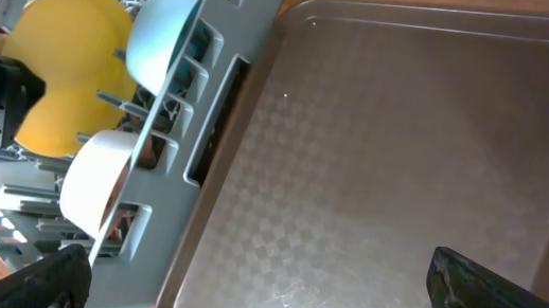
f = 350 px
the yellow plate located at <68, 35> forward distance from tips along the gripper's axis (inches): 10.0
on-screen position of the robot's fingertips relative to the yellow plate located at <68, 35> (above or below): below
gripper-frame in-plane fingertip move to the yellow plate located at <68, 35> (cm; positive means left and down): 17.2, -3.8
